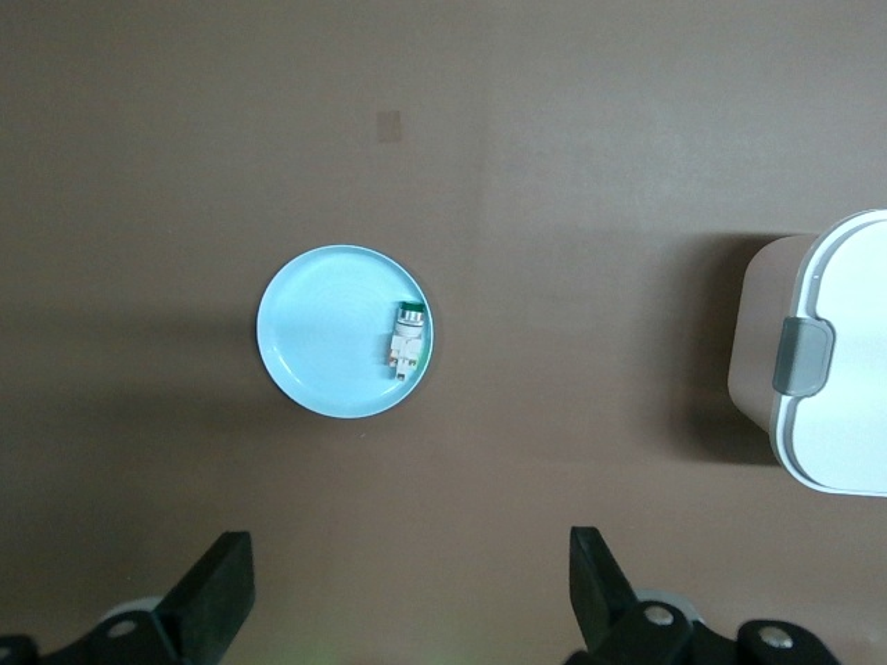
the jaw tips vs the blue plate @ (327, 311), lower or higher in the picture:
Lower.
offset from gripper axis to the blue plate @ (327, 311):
0.12 m left, 0.06 m up.
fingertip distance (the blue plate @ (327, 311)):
0.43 m.
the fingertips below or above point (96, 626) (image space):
Above.
